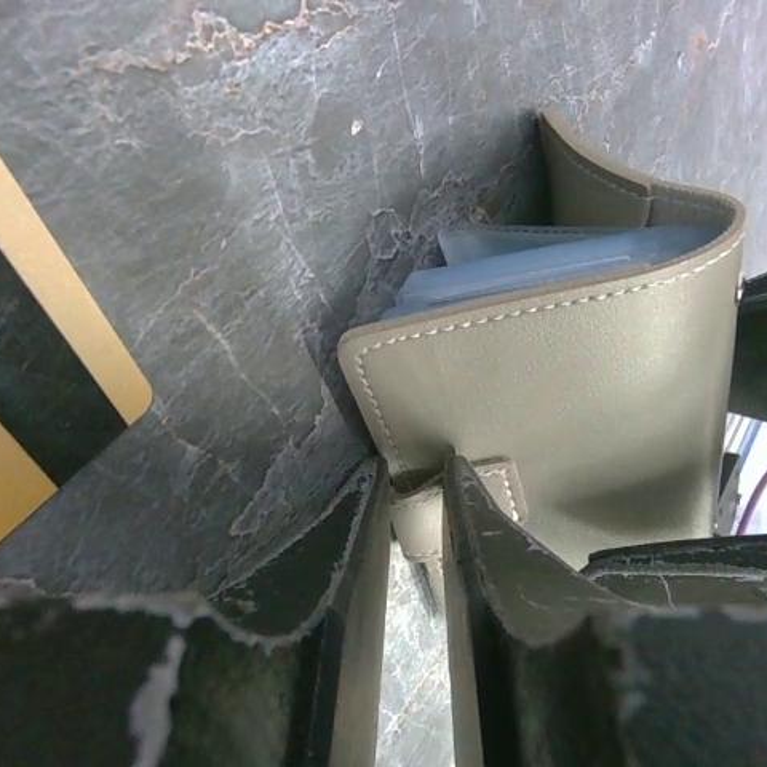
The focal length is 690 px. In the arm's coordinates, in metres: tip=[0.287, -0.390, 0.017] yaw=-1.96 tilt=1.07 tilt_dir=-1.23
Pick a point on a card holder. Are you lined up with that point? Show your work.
Card holder: pixel (558, 379)
Going straight down, the gripper lands at: (410, 471)
Gap right in the picture ≈ 0.011 m
Gap up in the picture ≈ 0.022 m
Picture right, in the arm's axes = (cos(yaw), sin(yaw)) = (cos(-1.96), sin(-1.96)) = (-0.379, -0.925)
Picture up, in the arm's axes = (-sin(yaw), cos(yaw)) = (0.925, -0.379)
Move = gap right × picture right + gap up × picture up = 0.011 × (-0.379, -0.925) + 0.022 × (0.925, -0.379) = (0.016, -0.019) m
Goal = tip + move = (0.287, -0.390) + (0.016, -0.019) = (0.303, -0.409) m
Length of the move = √(0.016² + (-0.019)²) = 0.025 m
Lined up (within 0.02 m)? 0.025 ≥ 0.02, so no
